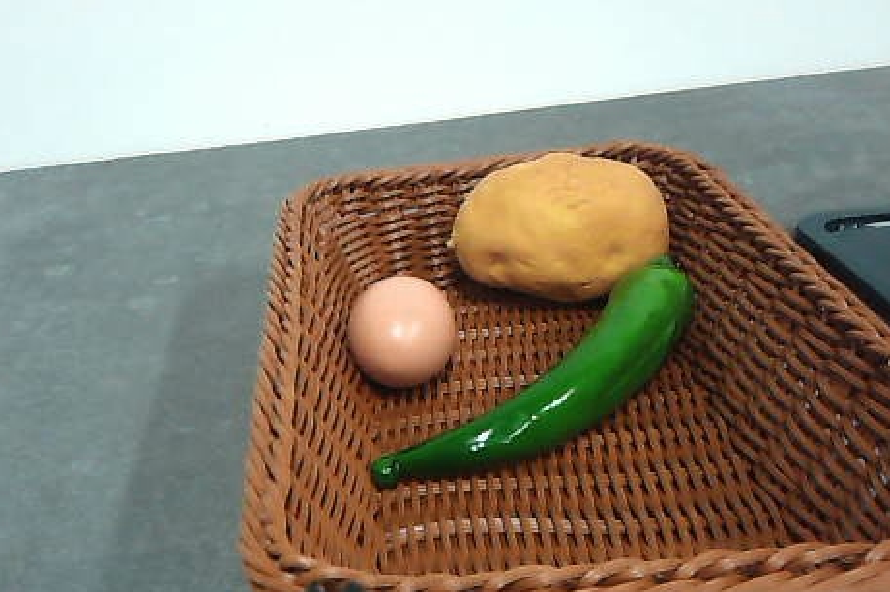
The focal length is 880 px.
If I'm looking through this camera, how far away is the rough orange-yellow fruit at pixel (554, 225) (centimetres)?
36.8 centimetres

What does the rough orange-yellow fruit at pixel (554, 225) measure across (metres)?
0.090 metres

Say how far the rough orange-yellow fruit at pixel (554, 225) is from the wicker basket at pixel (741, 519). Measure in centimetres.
14.5 centimetres

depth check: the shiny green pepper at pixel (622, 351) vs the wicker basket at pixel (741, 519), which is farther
the shiny green pepper

